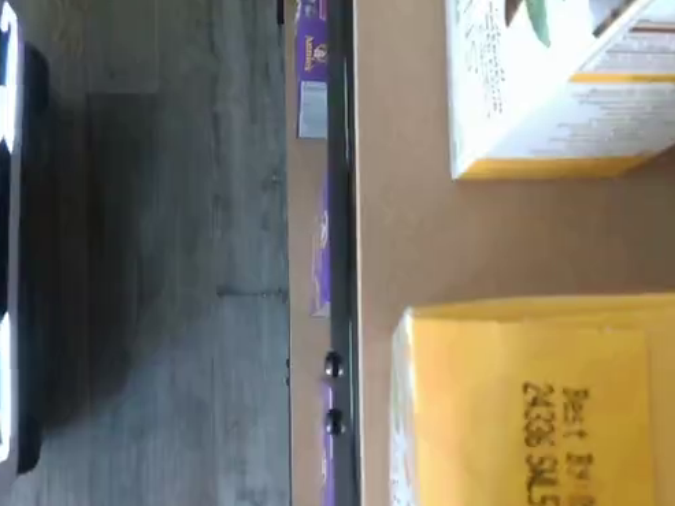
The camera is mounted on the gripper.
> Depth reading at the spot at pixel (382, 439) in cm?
24.4
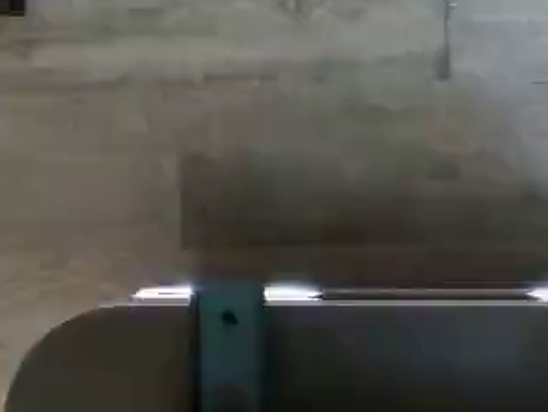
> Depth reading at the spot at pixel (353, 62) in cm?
99.5
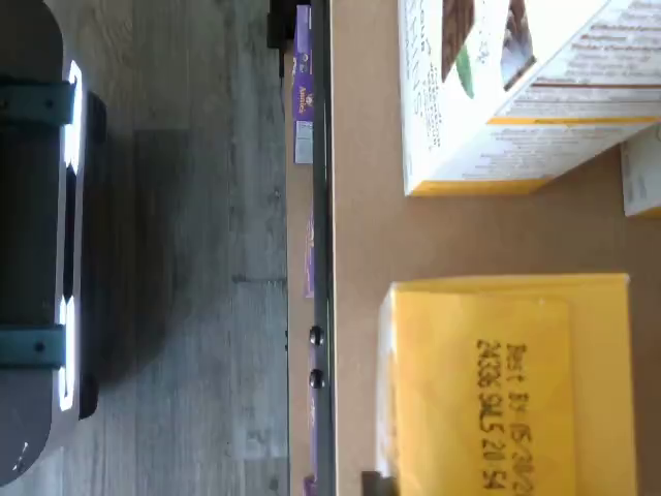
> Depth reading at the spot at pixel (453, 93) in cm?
18.1
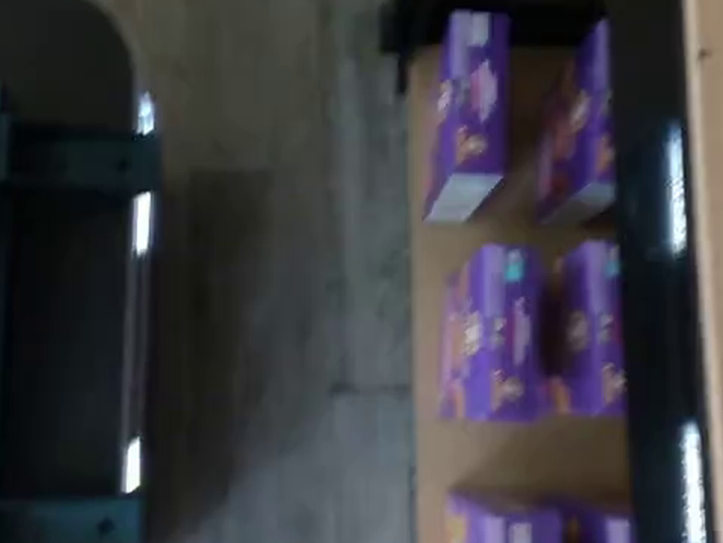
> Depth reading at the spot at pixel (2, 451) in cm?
61.1
